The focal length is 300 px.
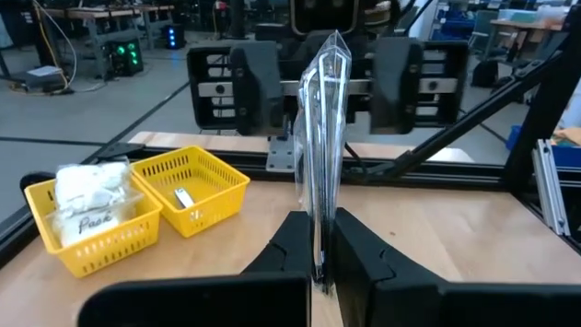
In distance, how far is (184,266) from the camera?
34.8 cm

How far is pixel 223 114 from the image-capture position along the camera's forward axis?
8.40 inches

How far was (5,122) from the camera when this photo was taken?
8.803ft

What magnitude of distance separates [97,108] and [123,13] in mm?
1797

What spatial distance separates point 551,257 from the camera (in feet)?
1.283

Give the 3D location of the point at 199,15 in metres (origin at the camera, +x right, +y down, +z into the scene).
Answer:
(-1.577, -2.567, 5.165)

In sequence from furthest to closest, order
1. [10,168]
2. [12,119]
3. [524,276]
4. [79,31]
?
[79,31], [12,119], [10,168], [524,276]

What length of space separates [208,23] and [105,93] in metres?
2.472

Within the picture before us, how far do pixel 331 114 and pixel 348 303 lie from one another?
59 millimetres

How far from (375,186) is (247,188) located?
22.1 centimetres

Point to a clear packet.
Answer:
(325, 135)

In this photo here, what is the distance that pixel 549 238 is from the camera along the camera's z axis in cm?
42.4

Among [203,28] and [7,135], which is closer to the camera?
[7,135]

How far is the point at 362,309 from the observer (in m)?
0.066

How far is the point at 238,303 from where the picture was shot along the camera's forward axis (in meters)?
0.036

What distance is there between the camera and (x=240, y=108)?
18.4 cm

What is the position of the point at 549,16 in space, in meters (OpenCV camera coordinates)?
(3.268, -1.861, 3.716)

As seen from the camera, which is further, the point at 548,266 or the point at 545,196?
the point at 545,196
